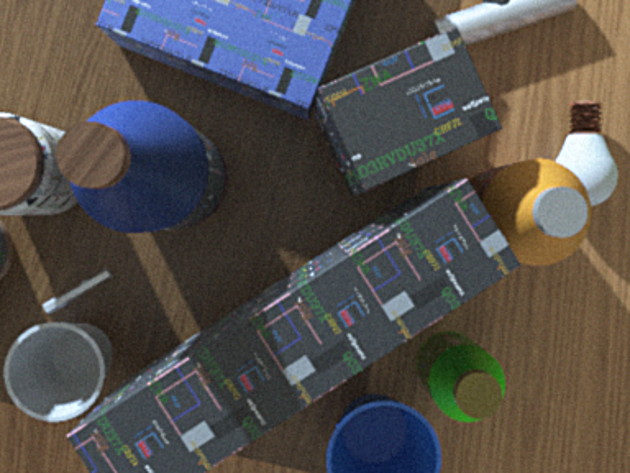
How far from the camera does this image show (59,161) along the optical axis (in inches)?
16.74

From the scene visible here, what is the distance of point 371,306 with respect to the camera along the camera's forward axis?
54.5cm

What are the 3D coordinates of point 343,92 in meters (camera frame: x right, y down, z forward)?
(0.017, -0.086, 0.555)

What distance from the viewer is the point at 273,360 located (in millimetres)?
546

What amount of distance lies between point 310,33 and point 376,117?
12.2 cm

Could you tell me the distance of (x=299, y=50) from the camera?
2.125 feet

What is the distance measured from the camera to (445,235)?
54.5 cm

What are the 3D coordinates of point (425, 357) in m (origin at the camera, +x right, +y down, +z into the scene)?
(0.082, 0.089, 0.692)

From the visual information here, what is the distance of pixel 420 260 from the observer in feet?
1.788

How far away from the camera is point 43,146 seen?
60.7 centimetres

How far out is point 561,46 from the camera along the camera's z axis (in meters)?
0.728
